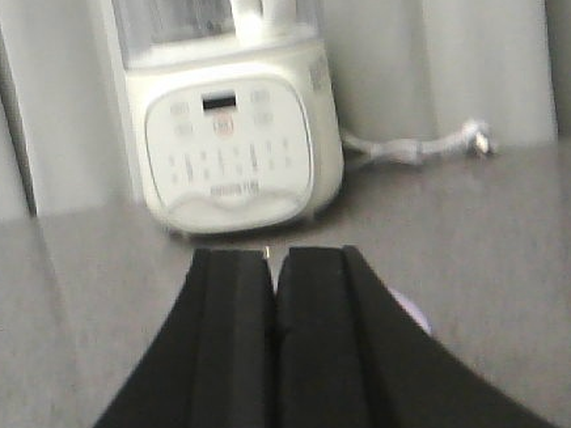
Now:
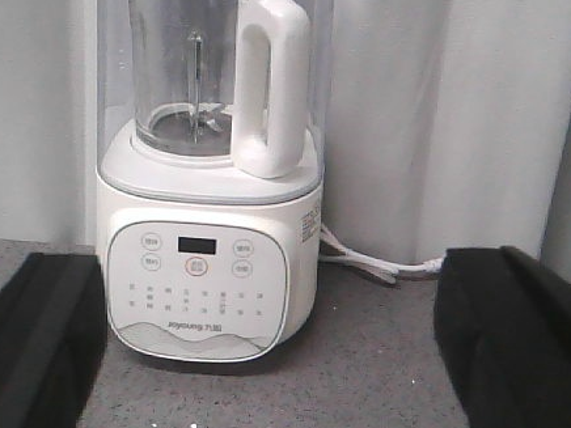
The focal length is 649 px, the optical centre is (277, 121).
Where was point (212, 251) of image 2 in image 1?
[234, 107]
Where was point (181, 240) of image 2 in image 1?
[204, 101]
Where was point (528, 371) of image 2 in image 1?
on the gripper
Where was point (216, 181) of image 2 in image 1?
[226, 52]
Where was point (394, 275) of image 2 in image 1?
[418, 154]
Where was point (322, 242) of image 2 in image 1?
[348, 147]
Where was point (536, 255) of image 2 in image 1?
[550, 112]
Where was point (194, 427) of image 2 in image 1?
hidden
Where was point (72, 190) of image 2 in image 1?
[114, 150]
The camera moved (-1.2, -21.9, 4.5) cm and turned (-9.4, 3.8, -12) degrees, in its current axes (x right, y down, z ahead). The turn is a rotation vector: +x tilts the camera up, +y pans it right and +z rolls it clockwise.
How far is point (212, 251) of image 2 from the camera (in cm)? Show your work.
Match in image 1: (234, 107)
Lens distortion: small
Without the rotation = (234, 107) rotated by (9.4, -3.8, 12) degrees = (205, -14)
Shift in y = -14 - 251 = -265 px
Pixels from centre = -14 - 121 = -135 px
Depth = (focal length * move down - pixels from centre * move ahead) / shift = (649 * (-21.9) - (-135) * 4.5) / (-265) = (-14213.1 - (-607.5)) / (-265) = -13605.6 / (-265) = 51.3 cm
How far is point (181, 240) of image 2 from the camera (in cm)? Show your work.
Match in image 1: (204, 101)
Lens distortion: small
Without the rotation = (204, 101) rotated by (9.4, -3.8, 12) degrees = (176, -27)
Shift in y = -27 - 240 = -267 px
Pixels from centre = -27 - 121 = -148 px
Depth = (focal length * move down - pixels from centre * move ahead) / shift = (649 * (-21.9) - (-148) * 4.5) / (-267) = (-14213.1 - (-666)) / (-267) = -13547.1 / (-267) = 50.7 cm
